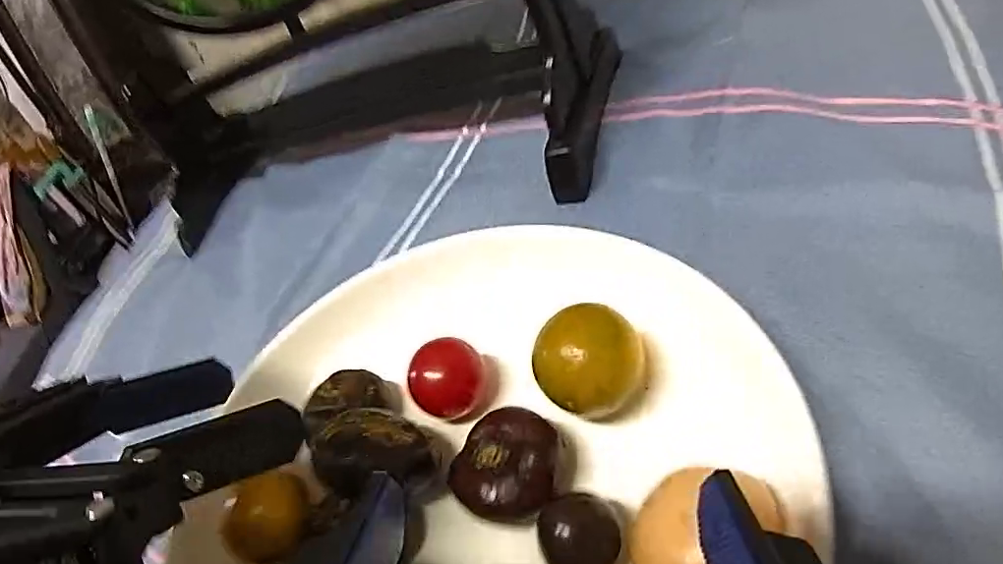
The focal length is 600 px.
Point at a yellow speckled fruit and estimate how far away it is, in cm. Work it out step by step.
Position in the image: (586, 351)
Edge pixels: (544, 324), (634, 396)
Apparent size = √((634 - 544)² + (396 - 324)²) = 115 px
True size ≈ 3.9 cm
Depth = focal length · true size / apparent size = 600 · 3.9 / 115 = 20.3 cm
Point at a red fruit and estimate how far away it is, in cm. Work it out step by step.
Position in the image: (443, 368)
Edge pixels: (440, 417), (452, 338)
Apparent size = √((452 - 440)² + (417 - 338)²) = 80 px
True size ≈ 3.1 cm
Depth = focal length · true size / apparent size = 600 · 3.1 / 80 = 23.2 cm
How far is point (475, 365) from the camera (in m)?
0.228
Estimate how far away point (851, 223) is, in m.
0.223
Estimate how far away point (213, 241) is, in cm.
42.2
